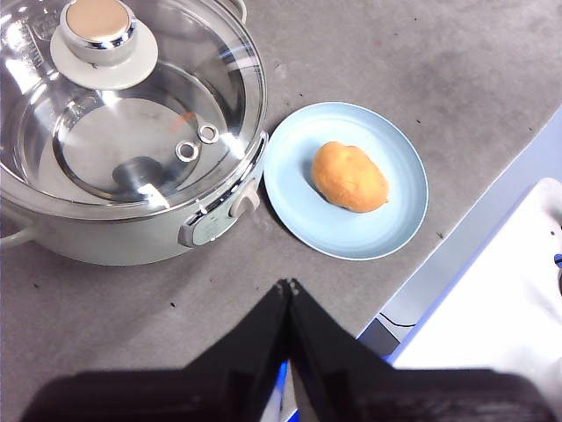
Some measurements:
1. Would a right-to-left scan of this photo reach the lid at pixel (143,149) before the orange-brown potato?
no
2. If I poke the right side of the orange-brown potato, as seen in the image, does it move closer to the lid?
yes
3. If a short strip of tape had to go all the way around its width, which is it less likely to reach around, the light-blue plate at pixel (342,233) or the orange-brown potato?
the light-blue plate
4. If a gripper carried one of them right in front of its camera, which would leave less of the scene visible, the light-blue plate at pixel (342,233) or the orange-brown potato?
the light-blue plate
